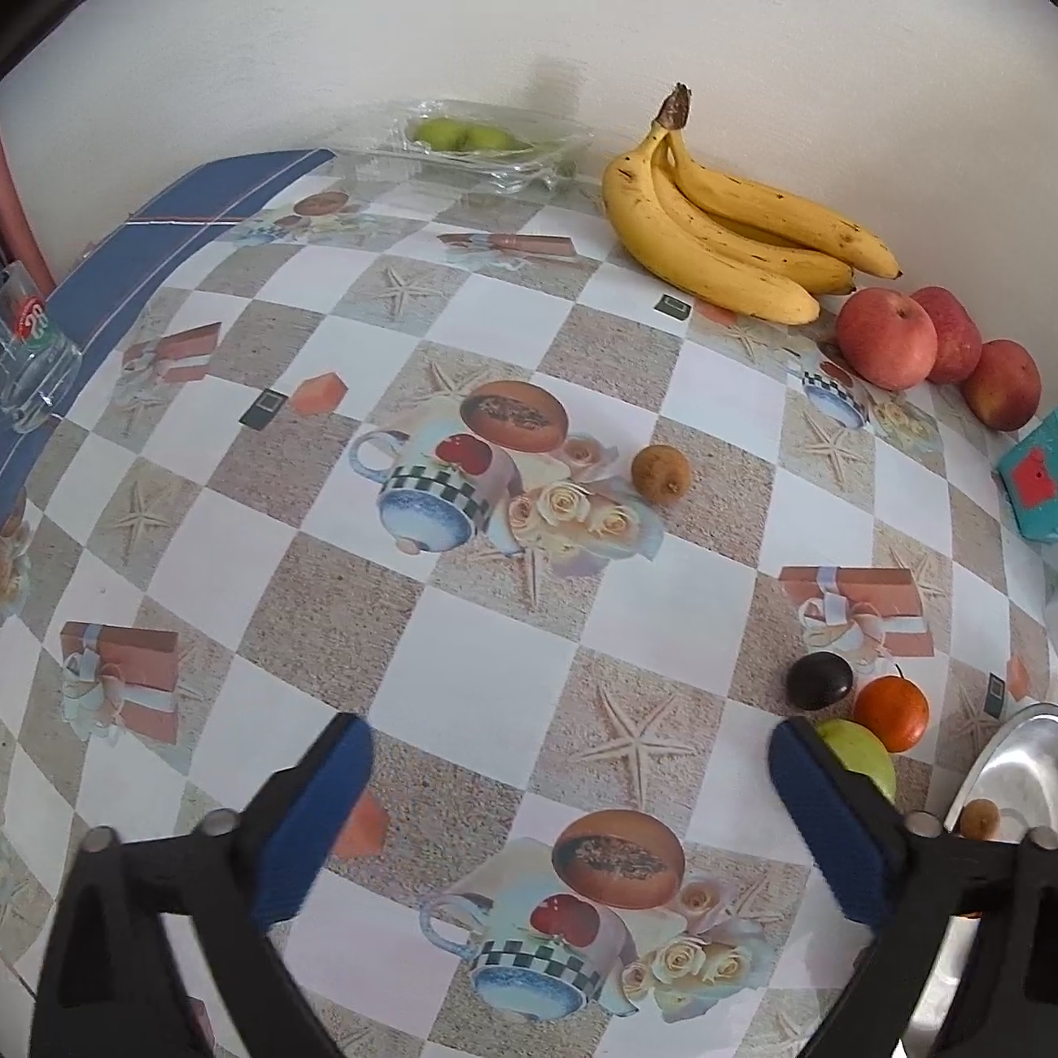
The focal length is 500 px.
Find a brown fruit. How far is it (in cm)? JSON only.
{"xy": [663, 475], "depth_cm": 20.5}
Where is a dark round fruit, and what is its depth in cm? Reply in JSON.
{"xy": [822, 677], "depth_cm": 18.2}
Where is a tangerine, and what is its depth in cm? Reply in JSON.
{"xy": [889, 706], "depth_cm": 17.2}
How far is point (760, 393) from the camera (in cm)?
25.5
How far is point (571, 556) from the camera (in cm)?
21.0
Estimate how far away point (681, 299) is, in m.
0.28
